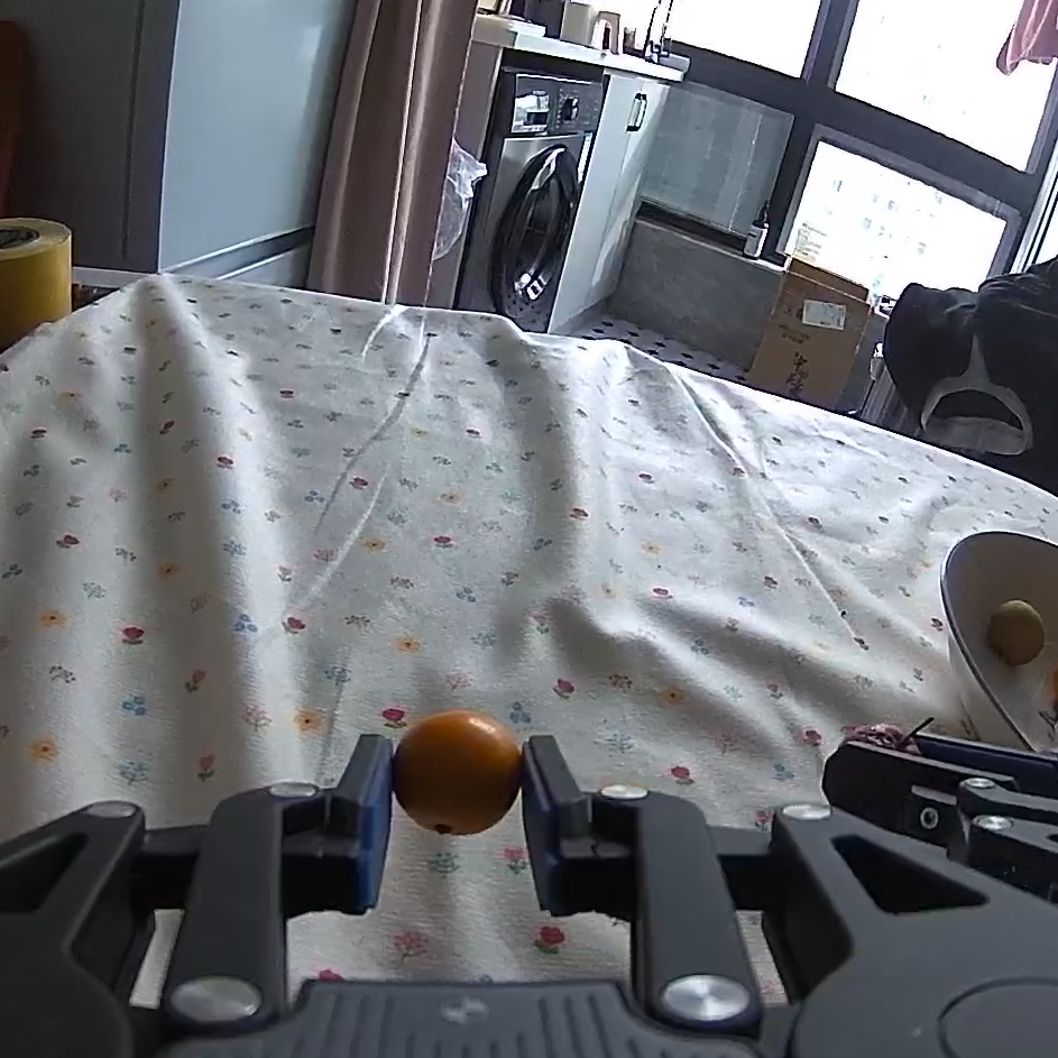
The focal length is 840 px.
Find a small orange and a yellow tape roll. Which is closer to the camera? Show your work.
Small orange: pixel (454, 757), depth ≈ 13.9 cm
Yellow tape roll: pixel (6, 272), depth ≈ 35.3 cm
Compare the depths: 13.9 < 35.3
Answer: small orange
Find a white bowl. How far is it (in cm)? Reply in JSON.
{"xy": [996, 560], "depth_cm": 32.2}
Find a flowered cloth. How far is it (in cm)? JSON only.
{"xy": [223, 530], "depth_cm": 26.9}
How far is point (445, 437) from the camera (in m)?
0.368
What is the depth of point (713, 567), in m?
0.327
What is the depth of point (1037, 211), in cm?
197.6
